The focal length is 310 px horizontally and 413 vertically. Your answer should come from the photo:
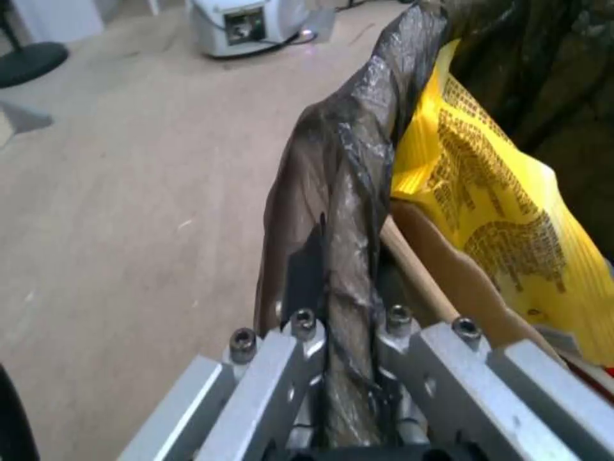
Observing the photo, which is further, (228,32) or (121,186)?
(228,32)

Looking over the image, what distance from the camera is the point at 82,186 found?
0.952 metres

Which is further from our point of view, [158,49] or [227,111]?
[158,49]

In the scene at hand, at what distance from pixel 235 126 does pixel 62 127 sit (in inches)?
27.63

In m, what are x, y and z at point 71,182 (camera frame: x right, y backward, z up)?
(-0.733, -0.972, 0.121)

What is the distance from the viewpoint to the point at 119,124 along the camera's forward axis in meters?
1.142

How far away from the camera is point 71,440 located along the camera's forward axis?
1.746 feet

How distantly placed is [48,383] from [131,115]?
809 mm

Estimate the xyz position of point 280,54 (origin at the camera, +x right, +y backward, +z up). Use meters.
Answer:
(-0.108, -1.332, 0.572)

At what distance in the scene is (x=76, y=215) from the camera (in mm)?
875

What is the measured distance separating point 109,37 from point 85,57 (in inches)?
8.08

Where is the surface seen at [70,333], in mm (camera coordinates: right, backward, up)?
(-495, -655, -157)

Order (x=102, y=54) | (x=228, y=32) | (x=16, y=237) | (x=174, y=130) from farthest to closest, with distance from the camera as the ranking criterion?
(x=102, y=54)
(x=228, y=32)
(x=174, y=130)
(x=16, y=237)

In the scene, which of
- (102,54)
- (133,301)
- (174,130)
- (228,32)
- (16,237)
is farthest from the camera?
(102,54)

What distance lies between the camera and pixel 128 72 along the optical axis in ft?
4.631

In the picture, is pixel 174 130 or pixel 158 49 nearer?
pixel 174 130

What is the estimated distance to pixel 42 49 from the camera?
159.1 centimetres

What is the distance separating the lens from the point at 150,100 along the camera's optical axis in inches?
48.39

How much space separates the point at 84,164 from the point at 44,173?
12.9 cm

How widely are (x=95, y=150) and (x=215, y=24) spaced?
590mm

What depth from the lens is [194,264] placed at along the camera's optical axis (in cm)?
72.9

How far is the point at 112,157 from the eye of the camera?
3.358ft

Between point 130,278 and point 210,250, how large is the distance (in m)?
0.188
